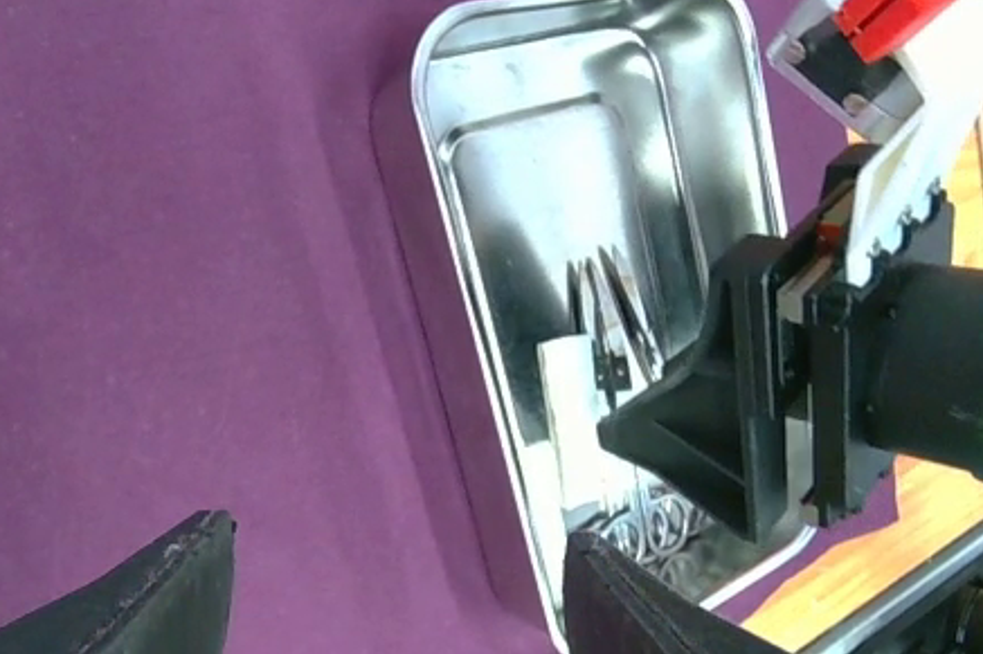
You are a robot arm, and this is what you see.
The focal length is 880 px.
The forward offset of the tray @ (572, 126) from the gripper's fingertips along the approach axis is 240 millimetres.
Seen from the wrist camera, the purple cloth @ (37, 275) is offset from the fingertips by 110 millimetres left.
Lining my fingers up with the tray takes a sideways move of 65 millimetres right.
